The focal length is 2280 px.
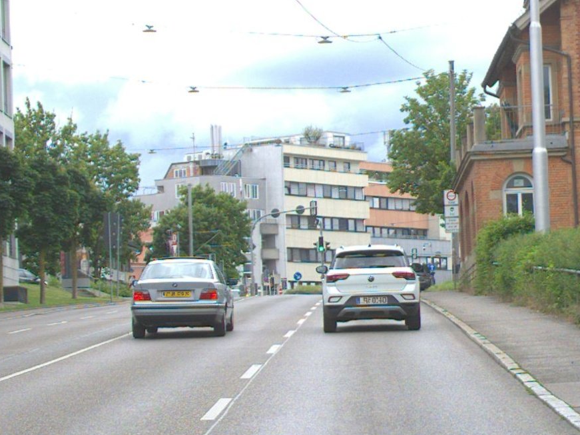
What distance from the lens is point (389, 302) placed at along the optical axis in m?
40.1

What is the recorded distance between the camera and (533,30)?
72999 millimetres

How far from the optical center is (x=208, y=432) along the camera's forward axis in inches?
735

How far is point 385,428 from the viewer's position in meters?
19.2

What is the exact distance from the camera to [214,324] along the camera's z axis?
129ft

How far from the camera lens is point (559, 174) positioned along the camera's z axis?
5903cm

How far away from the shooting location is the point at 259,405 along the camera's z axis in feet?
72.4

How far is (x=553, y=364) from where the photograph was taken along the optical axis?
91.8ft

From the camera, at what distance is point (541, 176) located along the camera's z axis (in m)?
72.5
